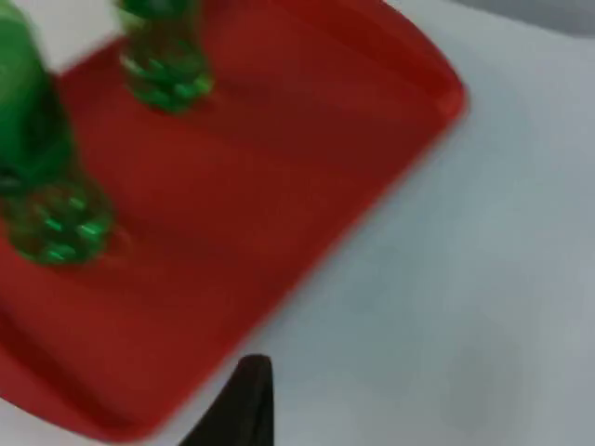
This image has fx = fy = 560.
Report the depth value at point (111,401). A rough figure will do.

Roughly 33 cm from the viewpoint.

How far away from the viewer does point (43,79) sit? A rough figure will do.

Looks like 25 cm.

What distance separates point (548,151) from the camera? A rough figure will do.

Roughly 43 cm from the viewpoint.

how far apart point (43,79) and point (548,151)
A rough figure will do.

That's roughly 35 cm.

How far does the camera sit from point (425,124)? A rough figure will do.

The camera is 44 cm from point (425,124).

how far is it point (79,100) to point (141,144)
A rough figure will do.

Estimated: 7 cm.

